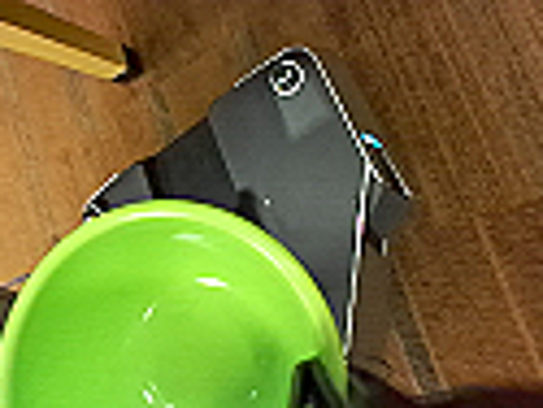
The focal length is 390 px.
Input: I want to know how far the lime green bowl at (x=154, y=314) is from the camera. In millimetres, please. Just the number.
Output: 187
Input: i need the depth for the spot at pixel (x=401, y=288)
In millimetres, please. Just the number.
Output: 850
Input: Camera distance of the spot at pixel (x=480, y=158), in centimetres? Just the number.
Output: 77.5
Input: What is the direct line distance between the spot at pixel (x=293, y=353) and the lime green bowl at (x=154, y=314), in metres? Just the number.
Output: 0.069
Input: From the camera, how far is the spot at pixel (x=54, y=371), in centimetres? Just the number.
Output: 16.6
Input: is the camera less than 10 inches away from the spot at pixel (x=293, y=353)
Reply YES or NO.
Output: YES
